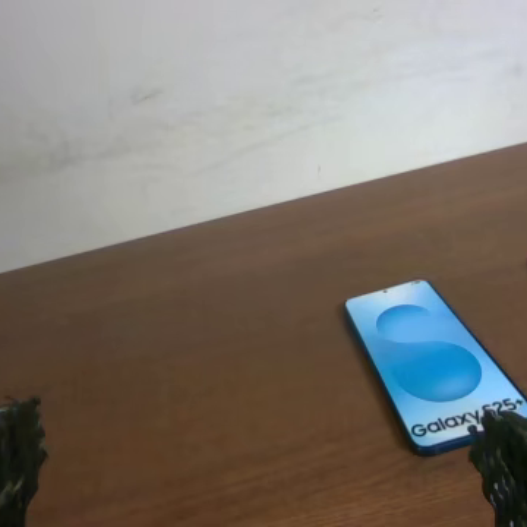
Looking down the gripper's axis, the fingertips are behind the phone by 6.8 inches.
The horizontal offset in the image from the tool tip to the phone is 4.6 inches right.
